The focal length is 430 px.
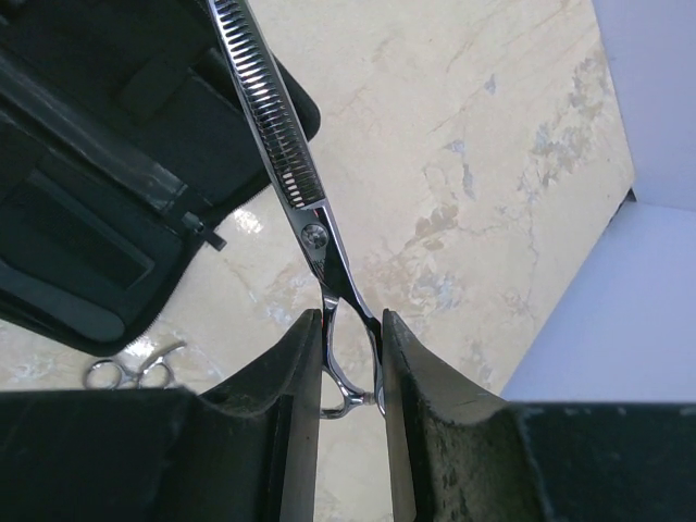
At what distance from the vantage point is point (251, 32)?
111 millimetres

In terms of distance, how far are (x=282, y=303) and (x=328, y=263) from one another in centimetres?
21.9

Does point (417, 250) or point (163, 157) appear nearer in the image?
point (163, 157)

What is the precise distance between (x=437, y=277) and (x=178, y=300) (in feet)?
0.836

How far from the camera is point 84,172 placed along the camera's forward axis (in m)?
0.235

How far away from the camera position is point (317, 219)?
0.418 feet

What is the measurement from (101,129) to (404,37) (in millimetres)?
234

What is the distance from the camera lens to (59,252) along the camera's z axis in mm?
238

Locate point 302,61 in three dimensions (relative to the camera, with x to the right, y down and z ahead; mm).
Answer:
(-38, -144, 297)

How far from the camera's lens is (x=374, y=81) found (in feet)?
1.098

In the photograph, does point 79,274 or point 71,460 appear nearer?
point 71,460

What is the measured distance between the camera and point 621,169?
609 millimetres

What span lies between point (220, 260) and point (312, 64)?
0.154m

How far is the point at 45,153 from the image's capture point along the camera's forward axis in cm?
22.2

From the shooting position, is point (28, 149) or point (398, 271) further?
point (398, 271)

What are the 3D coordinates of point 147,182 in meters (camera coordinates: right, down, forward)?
(-0.124, -0.051, 0.253)

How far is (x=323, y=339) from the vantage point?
0.134m

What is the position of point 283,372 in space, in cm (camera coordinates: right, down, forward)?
(-1.5, 2.2, 8.9)

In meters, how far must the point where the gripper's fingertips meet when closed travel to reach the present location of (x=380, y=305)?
0.259

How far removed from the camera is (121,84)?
0.727 feet

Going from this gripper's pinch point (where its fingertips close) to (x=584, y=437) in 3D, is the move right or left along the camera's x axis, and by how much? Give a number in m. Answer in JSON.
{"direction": "right", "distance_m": 0.018}

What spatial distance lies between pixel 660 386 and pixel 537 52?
428mm

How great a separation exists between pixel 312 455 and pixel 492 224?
0.409m

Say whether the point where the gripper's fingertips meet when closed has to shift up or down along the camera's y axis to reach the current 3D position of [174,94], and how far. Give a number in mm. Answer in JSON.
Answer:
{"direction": "up", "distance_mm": 113}

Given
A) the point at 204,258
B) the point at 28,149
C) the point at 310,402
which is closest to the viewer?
the point at 310,402

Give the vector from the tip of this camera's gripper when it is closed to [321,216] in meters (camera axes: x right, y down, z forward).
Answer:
(-0.009, -0.033, -0.022)

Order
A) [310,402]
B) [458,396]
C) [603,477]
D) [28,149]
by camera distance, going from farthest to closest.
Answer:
[28,149]
[310,402]
[458,396]
[603,477]
